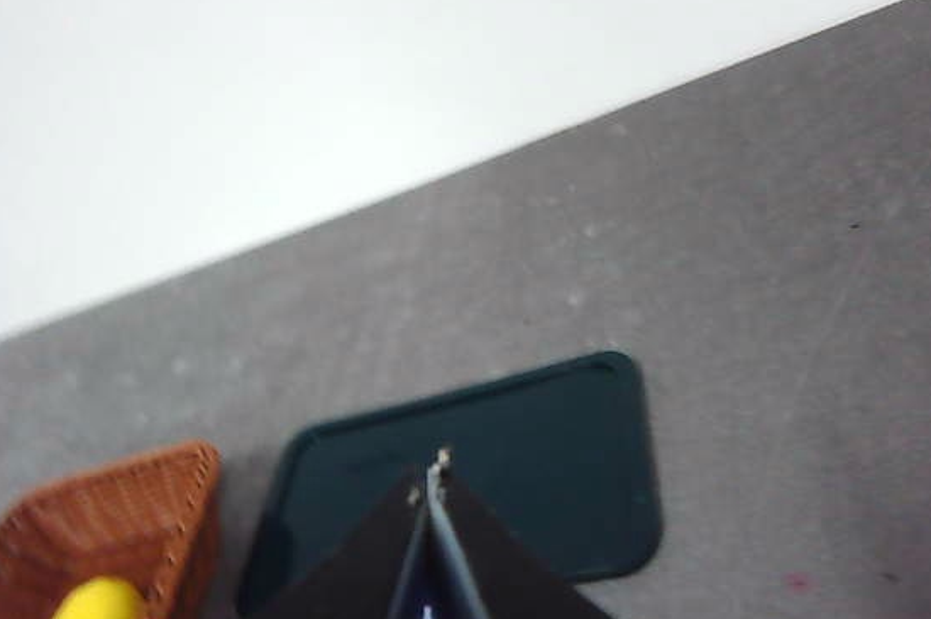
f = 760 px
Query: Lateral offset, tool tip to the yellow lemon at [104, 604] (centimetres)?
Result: Looks like 19.5 centimetres left.
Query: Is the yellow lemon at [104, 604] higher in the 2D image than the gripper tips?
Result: No.
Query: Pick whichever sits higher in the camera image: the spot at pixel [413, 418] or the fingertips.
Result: The spot at pixel [413, 418] is higher in the camera image.
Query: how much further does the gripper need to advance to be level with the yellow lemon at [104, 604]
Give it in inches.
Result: Roughly 10.6 inches ahead of the tips.
